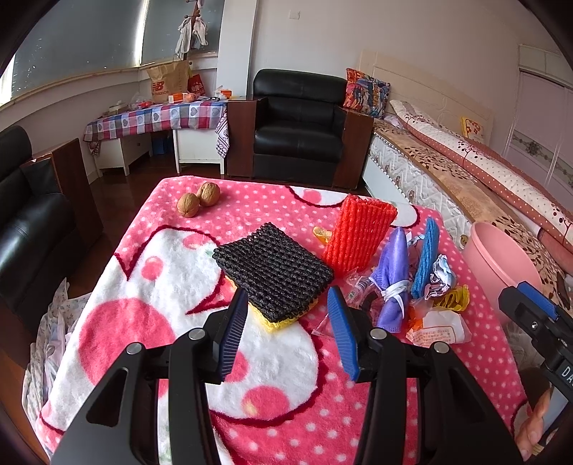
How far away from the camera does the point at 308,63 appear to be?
1456 millimetres

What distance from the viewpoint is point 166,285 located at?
19.9 centimetres

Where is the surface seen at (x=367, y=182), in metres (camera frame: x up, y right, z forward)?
(0.348, 0.528, 1.356)

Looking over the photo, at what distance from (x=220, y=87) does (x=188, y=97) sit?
0.820ft

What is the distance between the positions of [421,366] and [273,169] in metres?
1.419

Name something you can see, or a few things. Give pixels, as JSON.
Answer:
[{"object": "black foam net", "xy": [272, 272]}, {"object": "red foam net", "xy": [358, 234]}]

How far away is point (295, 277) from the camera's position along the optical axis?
0.201 meters

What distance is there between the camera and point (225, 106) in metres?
1.148

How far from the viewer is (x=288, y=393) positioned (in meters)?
0.137

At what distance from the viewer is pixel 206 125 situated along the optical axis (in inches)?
48.15

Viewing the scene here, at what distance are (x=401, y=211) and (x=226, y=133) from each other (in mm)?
1192

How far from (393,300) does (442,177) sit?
0.720 metres

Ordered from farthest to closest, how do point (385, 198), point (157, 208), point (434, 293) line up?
1. point (385, 198)
2. point (157, 208)
3. point (434, 293)

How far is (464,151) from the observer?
731 millimetres

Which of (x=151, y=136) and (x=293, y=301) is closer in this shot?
(x=293, y=301)

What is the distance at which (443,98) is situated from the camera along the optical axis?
141.0 centimetres

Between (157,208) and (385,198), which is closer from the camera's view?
(157,208)

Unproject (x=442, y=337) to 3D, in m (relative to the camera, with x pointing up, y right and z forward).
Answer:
(-0.091, 0.138, 0.145)
